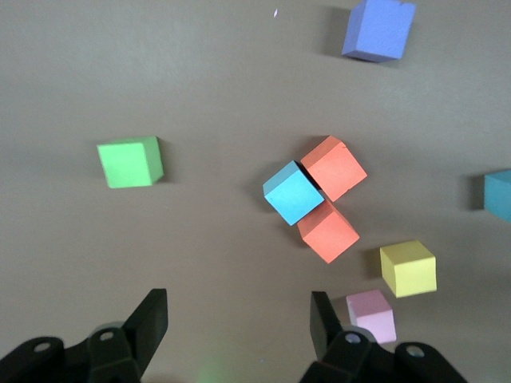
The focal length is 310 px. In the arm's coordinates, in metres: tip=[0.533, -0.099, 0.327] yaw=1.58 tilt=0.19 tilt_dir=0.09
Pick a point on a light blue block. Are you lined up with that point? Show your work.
Light blue block: at (288, 191)
Spot straight below the gripper: (247, 176)
Gap right in the image ≈ 0.058 m
Gap up in the image ≈ -0.010 m
Image right, in the arm's axes = (cos(yaw), sin(yaw)) = (cos(1.58), sin(1.58)) = (-0.009, 1.000)
Image up, in the arm's axes = (-sin(yaw), cos(yaw)) = (-1.000, -0.009)
Move = gap right × image right + gap up × image up = 0.058 × (-0.009, 1.000) + (-0.010) × (-1.000, -0.009) = (0.009, 0.058) m
Goal = tip + move = (0.533, -0.099) + (0.009, 0.058) = (0.542, -0.041) m
Length of the move = √(0.009² + 0.058²) = 0.059 m
Lined up (within 0.02 m)? 0.059 ≥ 0.02, so no
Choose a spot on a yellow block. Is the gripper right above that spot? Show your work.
Yellow block: at (409, 265)
Spot straight below the gripper: (247, 176)
Gap right in the image ≈ 0.245 m
Gap up in the image ≈ -0.134 m
Image right, in the arm's axes = (cos(yaw), sin(yaw)) = (cos(1.58), sin(1.58)) = (-0.009, 1.000)
Image up, in the arm's axes = (-sin(yaw), cos(yaw)) = (-1.000, -0.009)
Move = gap right × image right + gap up × image up = 0.245 × (-0.009, 1.000) + (-0.134) × (-1.000, -0.009) = (0.132, 0.246) m
Goal = tip + move = (0.533, -0.099) + (0.132, 0.246) = (0.665, 0.147) m
Length of the move = √(0.132² + 0.246²) = 0.279 m
Lined up (within 0.02 m)? 0.279 ≥ 0.02, so no
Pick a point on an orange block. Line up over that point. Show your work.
Orange block: at (330, 163)
Spot straight below the gripper: (247, 176)
Gap right in the image ≈ 0.115 m
Gap up in the image ≈ 0.027 m
Image right, in the arm's axes = (cos(yaw), sin(yaw)) = (cos(1.58), sin(1.58)) = (-0.009, 1.000)
Image up, in the arm's axes = (-sin(yaw), cos(yaw)) = (-1.000, -0.009)
Move = gap right × image right + gap up × image up = 0.115 × (-0.009, 1.000) + 0.027 × (-1.000, -0.009) = (-0.028, 0.115) m
Goal = tip + move = (0.533, -0.099) + (-0.028, 0.115) = (0.505, 0.016) m
Length of the move = √((-0.028)² + 0.115²) = 0.118 m
Lined up to begin with (within 0.02 m)? 0.118 ≥ 0.02, so no
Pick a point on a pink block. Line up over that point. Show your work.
Pink block: at (371, 314)
Spot straight below the gripper: (247, 176)
Gap right in the image ≈ 0.195 m
Gap up in the image ≈ -0.225 m
Image right, in the arm's axes = (cos(yaw), sin(yaw)) = (cos(1.58), sin(1.58)) = (-0.009, 1.000)
Image up, in the arm's axes = (-sin(yaw), cos(yaw)) = (-1.000, -0.009)
Move = gap right × image right + gap up × image up = 0.195 × (-0.009, 1.000) + (-0.225) × (-1.000, -0.009) = (0.223, 0.197) m
Goal = tip + move = (0.533, -0.099) + (0.223, 0.197) = (0.756, 0.098) m
Length of the move = √(0.223² + 0.197²) = 0.298 m
Lined up to begin with (within 0.02 m)? 0.298 ≥ 0.02, so no
